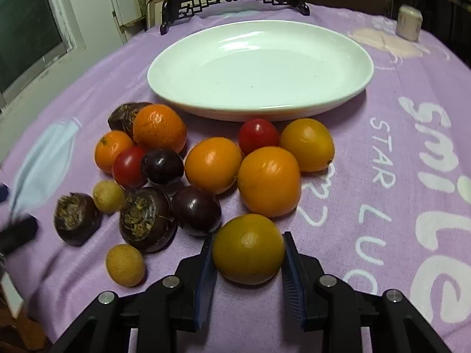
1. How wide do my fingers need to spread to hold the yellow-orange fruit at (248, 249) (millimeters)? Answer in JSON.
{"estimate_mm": 35}
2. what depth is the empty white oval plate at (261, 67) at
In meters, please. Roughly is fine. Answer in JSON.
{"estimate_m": 0.24}
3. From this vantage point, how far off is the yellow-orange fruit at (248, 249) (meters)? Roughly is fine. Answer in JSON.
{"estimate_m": 0.10}
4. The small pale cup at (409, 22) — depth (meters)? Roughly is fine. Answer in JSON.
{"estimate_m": 0.33}
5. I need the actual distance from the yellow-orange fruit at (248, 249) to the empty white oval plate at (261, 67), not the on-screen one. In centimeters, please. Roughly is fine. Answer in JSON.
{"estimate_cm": 22}
